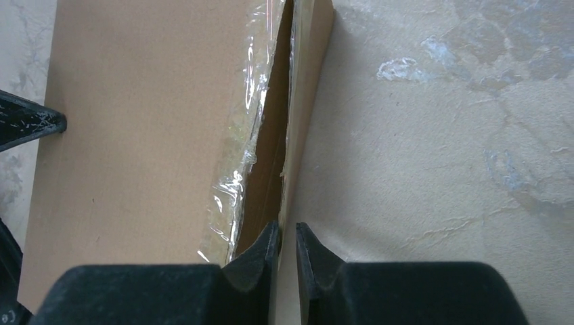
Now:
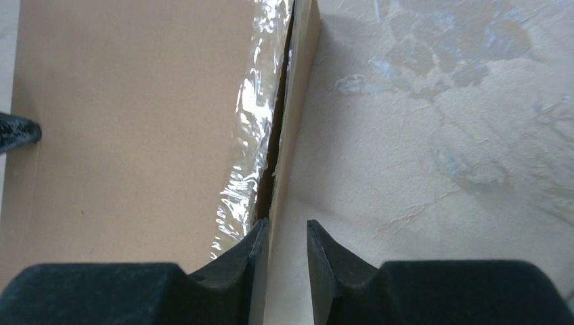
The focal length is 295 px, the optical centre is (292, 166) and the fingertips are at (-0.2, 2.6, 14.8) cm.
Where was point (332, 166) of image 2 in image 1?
[363, 160]
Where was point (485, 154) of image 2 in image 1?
[561, 167]
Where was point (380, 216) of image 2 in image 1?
[413, 224]
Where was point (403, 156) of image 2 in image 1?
[449, 157]
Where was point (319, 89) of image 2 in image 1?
[362, 72]
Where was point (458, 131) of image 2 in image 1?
[526, 135]
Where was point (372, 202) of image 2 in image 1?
[405, 207]
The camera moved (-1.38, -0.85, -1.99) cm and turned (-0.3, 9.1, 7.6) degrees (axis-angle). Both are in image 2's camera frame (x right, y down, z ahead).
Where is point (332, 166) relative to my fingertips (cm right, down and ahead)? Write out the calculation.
Match in image 1: (363, 160)
Lens distortion: small
With the camera's turn undone = (363, 160) rotated by (0.3, -9.1, -7.6) degrees = (314, 153)
Parallax in x = 314 - 332 = -18 px
Pixels from centre = 314 - 292 = 22 px
Depth = (focal length · move right - pixels from centre · move ahead) / parallax = (295 · (-1.38) - 22 · (-1.99)) / (-18) = (-407.1 - (-43.78)) / (-18) = -363.32 / (-18) = 20.2 cm
Right of the camera = (x - centre x) · depth / focal length = (332 - 292) · 20.2 / 295 = 2.7 cm
Down from the camera = (y - centre y) · depth / focal length = (166 - 166) · 20.2 / 295 = 0.0 cm
From the fingertips = (right, down, depth) - fingertips = (2.7, 0.0, 20.2) - (-0.2, 2.6, 14.8) = (2.9, -2.6, 5.4) cm
Would the fingertips close on that exact spot? no
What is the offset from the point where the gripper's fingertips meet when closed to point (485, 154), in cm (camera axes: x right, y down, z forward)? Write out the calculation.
Match in image 1: (561, 167)
Lens distortion: small
With the camera's turn undone = (561, 167) rotated by (0.3, -9.1, -7.6) degrees = (484, 137)
Parallax in y = 137 - 154 = -17 px
Pixels from centre = 137 - 166 = -29 px
Depth = (focal length · move down - pixels from centre · move ahead) / parallax = (295 · (-0.85) - (-29) · (-1.99)) / (-17) = (-250.75 - 57.71) / (-17) = -308.46 / (-17) = 18.1 cm
Right of the camera ≈ 12.0 cm
Down from the camera ≈ -0.7 cm
From the fingertips = (right, down, depth) - fingertips = (12.0, -0.7, 18.1) - (-0.2, 2.6, 14.8) = (12.2, -3.3, 3.3) cm
Would the fingertips close on that exact spot? no
